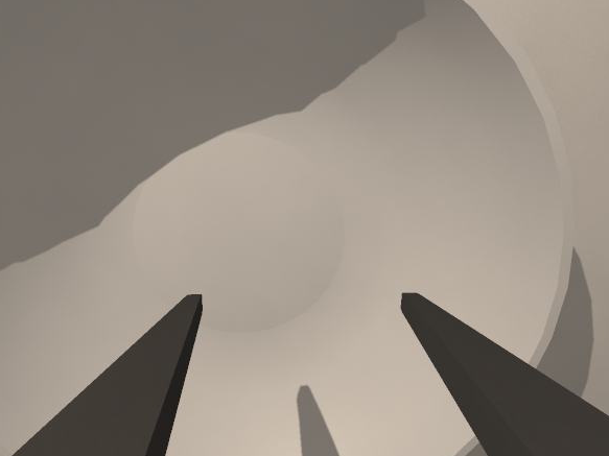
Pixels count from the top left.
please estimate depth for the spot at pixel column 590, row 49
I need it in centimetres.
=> Roughly 15.5 cm from the viewpoint.
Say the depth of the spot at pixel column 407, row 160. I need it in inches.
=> Around 5.8 in.
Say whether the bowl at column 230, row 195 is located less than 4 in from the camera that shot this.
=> nope
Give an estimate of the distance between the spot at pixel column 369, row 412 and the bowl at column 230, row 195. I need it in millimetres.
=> Straight line: 96 mm.
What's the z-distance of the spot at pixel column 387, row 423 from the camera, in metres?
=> About 0.160 m.
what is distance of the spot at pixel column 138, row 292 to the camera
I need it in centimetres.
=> Roughly 16.4 cm.
